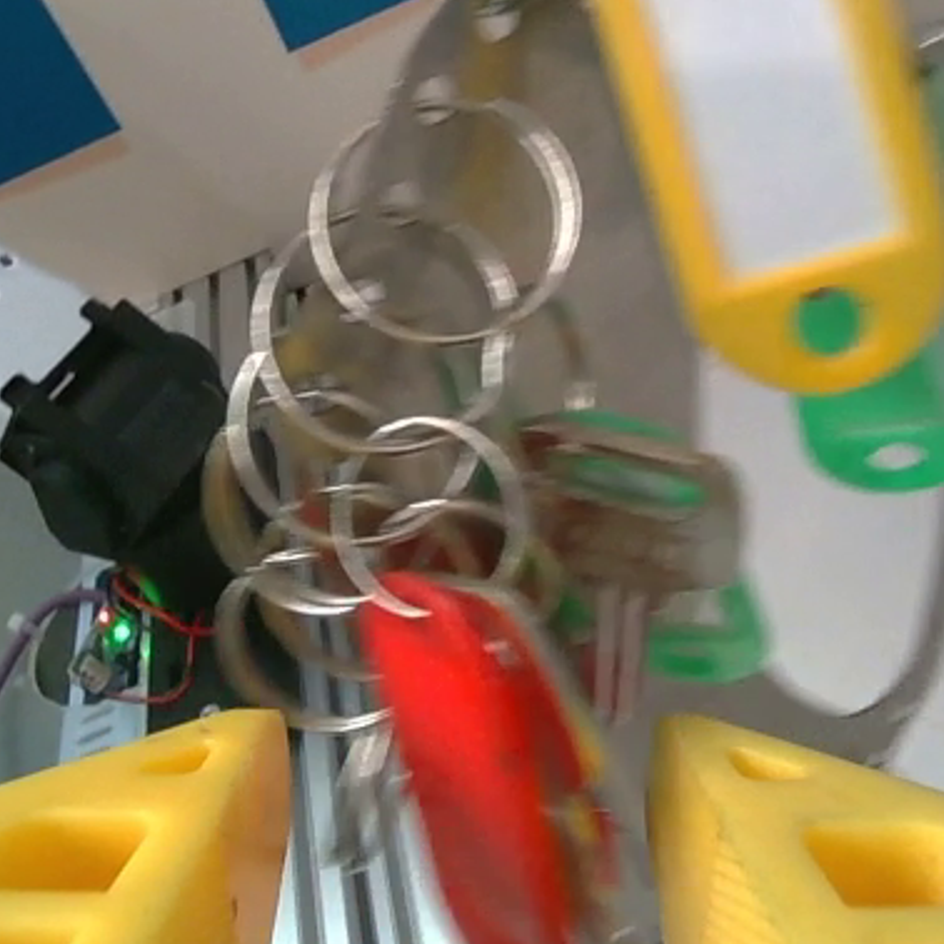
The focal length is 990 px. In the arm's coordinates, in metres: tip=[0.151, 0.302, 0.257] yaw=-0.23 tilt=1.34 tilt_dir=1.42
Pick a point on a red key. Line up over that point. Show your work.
Red key: at (448, 683)
Where the gripper would land: (468, 757)
Error right in the picture ≈ 0.003 m
Error up in the picture ≈ 0.001 m
Picture right, in the arm's axes = (cos(yaw), sin(yaw)) = (cos(-0.23), sin(-0.23)) = (0.974, -0.228)
Picture up, in the arm's axes = (-sin(yaw), cos(yaw)) = (0.228, 0.974)
Move = error right × picture right + error up × picture up = 0.003 × (0.974, -0.228) + 0.001 × (0.228, 0.974) = (0.003, 0.000) m
Goal = tip + move = (0.151, 0.302) + (0.003, 0.000) = (0.154, 0.302) m
Length of the move = √(0.003² + 0.000²) = 0.003 m
Lined up already (within 0.02 m)? 0.003 < 0.02, so yes
